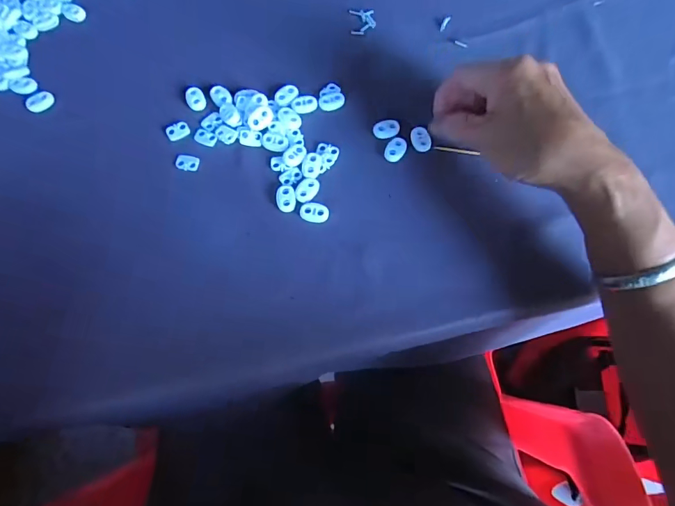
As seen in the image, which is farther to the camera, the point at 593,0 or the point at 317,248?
the point at 593,0

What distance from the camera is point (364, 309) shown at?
1.024ft

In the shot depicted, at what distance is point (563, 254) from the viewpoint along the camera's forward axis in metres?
0.315

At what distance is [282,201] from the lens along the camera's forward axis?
32.4cm

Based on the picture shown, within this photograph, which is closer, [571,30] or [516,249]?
[516,249]

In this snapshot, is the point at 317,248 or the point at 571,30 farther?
the point at 571,30

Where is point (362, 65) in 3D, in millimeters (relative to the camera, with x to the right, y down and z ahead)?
(22, -168, 364)

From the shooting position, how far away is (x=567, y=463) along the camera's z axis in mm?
331

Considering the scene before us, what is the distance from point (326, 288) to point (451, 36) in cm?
26.2

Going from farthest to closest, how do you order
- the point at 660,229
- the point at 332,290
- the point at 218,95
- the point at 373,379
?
1. the point at 373,379
2. the point at 218,95
3. the point at 332,290
4. the point at 660,229

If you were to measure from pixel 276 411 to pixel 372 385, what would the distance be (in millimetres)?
99

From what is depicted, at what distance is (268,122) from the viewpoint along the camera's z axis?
34.4 centimetres

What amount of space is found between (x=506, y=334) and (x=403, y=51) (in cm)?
26.7

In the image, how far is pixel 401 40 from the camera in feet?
1.225

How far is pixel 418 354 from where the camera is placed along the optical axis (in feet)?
1.165

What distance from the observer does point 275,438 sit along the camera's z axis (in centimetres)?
38.0

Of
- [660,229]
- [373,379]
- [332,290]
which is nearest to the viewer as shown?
[660,229]

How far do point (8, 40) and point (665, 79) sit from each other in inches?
23.28

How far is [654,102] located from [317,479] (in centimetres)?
45.4

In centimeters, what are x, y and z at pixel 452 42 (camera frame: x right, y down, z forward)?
(10.5, -19.3, 37.2)

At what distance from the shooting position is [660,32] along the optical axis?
1.222 ft

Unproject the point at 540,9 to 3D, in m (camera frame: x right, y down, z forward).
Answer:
(0.193, -0.233, 0.387)
